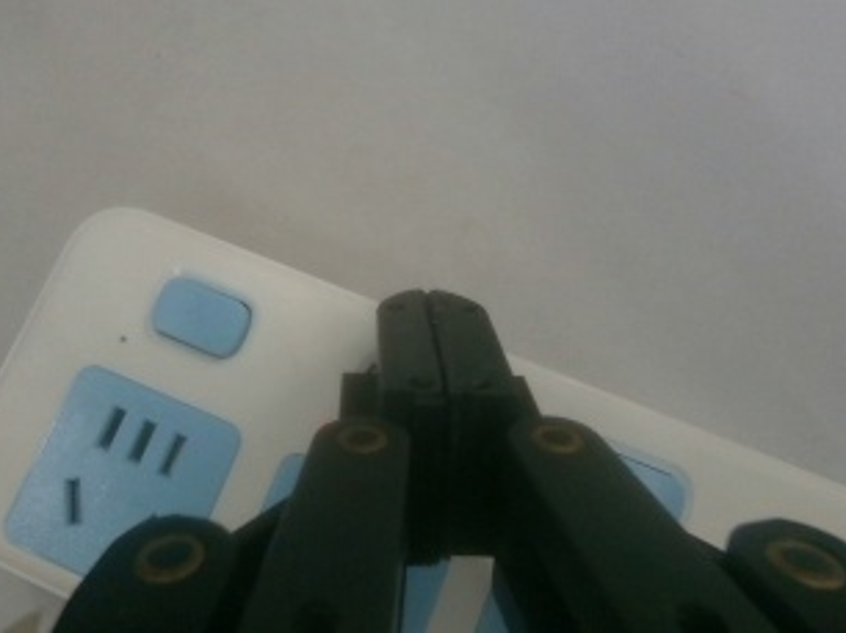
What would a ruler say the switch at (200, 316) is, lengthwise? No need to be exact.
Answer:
2 cm
